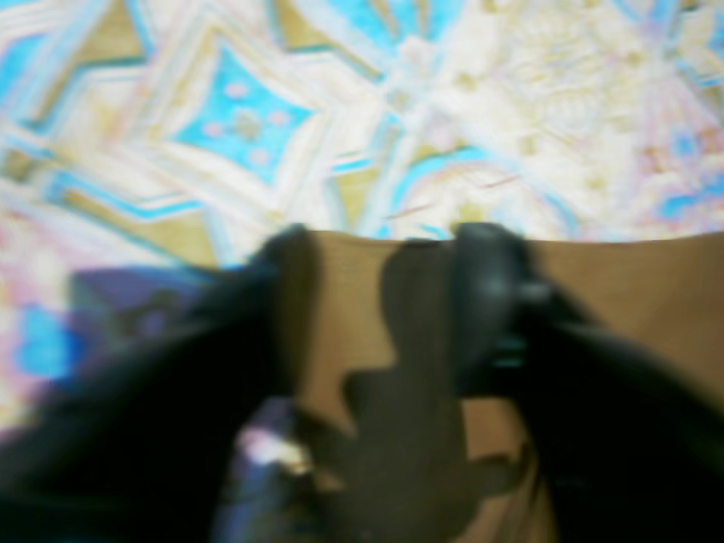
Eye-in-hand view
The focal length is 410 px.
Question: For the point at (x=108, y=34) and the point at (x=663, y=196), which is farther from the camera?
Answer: the point at (x=663, y=196)

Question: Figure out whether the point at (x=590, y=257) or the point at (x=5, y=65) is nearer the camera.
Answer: the point at (x=5, y=65)

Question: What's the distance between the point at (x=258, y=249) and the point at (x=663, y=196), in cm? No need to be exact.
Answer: 17 centimetres

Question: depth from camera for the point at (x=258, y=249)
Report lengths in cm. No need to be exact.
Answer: 12 centimetres

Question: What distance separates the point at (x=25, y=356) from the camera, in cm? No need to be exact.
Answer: 10 centimetres

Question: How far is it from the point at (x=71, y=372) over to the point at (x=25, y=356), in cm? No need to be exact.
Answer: 1 centimetre

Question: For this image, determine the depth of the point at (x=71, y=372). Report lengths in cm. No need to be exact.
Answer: 10 centimetres

